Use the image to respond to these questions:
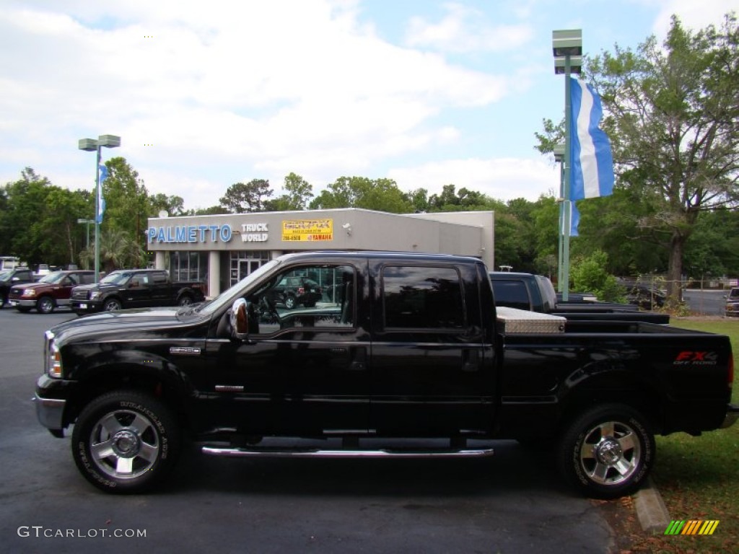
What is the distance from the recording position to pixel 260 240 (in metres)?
34.5

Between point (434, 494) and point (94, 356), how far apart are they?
297 cm

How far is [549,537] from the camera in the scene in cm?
419

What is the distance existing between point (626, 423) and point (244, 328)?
3.17m

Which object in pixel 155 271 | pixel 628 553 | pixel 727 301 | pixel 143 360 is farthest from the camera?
pixel 727 301

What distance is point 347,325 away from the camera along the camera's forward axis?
188 inches

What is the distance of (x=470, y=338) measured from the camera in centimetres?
480

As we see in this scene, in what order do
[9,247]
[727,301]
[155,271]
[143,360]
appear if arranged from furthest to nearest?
1. [9,247]
2. [727,301]
3. [155,271]
4. [143,360]

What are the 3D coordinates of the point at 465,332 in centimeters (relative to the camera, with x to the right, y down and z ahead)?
(78, 45, 481)

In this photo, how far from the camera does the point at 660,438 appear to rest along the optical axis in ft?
21.7

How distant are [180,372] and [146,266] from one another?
5215 cm

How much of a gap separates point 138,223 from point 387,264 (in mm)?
53458

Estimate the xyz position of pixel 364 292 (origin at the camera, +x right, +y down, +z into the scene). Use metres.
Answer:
(-0.04, 0.13, 4.84)

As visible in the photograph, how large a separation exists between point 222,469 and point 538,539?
9.29 ft

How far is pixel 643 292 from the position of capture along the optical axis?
34.2 metres

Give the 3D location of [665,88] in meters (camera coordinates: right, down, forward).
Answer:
(16.54, -10.56, 33.16)

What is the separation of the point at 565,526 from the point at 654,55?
119 feet

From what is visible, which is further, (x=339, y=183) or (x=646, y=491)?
(x=339, y=183)

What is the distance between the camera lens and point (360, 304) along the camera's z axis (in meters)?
4.80

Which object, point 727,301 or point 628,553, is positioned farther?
point 727,301

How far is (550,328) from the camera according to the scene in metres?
4.91

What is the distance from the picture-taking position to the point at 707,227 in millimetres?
51781

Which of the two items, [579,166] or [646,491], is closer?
[646,491]
